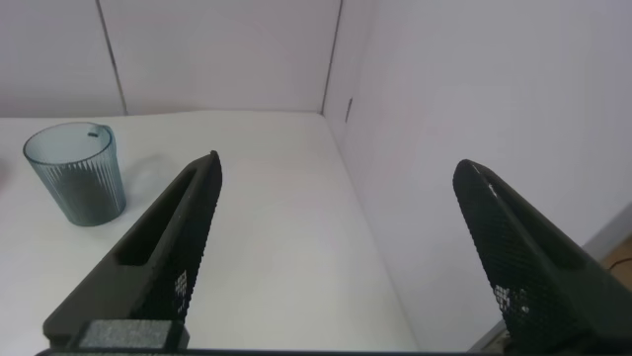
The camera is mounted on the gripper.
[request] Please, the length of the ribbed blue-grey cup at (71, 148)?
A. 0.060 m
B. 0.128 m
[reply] B
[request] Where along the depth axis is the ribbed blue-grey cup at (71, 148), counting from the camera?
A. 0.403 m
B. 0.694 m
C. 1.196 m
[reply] A
